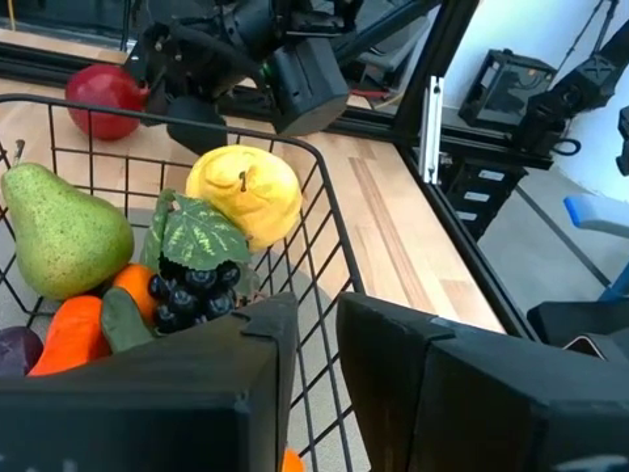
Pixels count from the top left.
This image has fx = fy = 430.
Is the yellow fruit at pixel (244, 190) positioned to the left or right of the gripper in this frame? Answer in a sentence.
To bring the tool in line with the yellow fruit at pixel (244, 190), nudge it left.
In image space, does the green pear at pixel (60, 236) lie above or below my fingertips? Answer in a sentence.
The green pear at pixel (60, 236) appears above the fingertips in the image.
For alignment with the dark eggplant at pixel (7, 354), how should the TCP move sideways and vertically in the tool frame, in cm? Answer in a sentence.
To point right at the dark eggplant at pixel (7, 354), I need to shift 15.8 centimetres to the left and 8.0 centimetres down.
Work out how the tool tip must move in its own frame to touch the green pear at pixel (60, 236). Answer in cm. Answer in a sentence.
In the end effector's own frame, reaching the green pear at pixel (60, 236) takes a move of 14.0 centimetres to the left, 2.7 centimetres down and 13.7 centimetres forward.
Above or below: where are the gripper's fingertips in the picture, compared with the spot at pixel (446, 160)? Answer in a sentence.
The gripper's fingertips appear below the spot at pixel (446, 160) in the picture.
